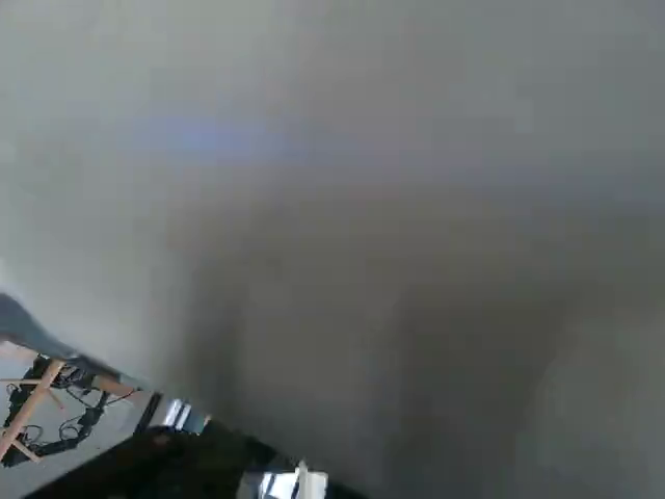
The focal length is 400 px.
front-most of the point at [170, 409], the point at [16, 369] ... The point at [170, 409].
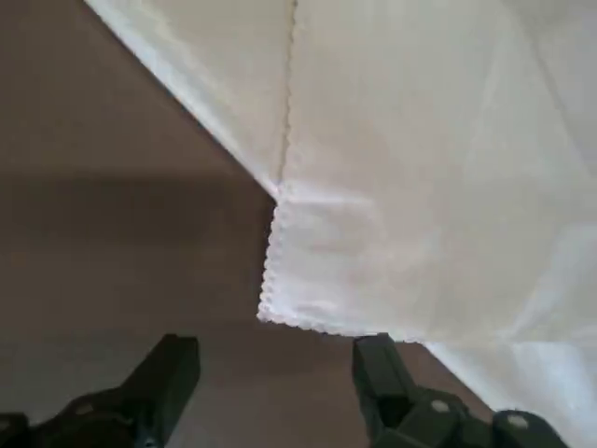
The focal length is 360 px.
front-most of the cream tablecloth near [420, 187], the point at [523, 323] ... The cream tablecloth near [420, 187].
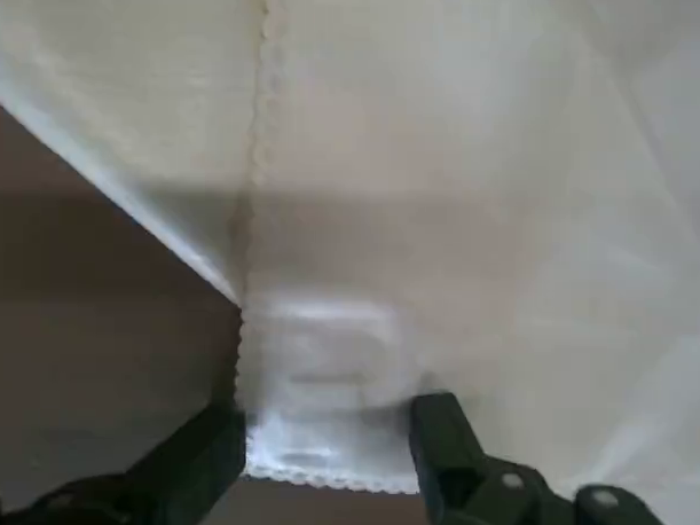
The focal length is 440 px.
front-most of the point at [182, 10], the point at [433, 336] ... The point at [182, 10].
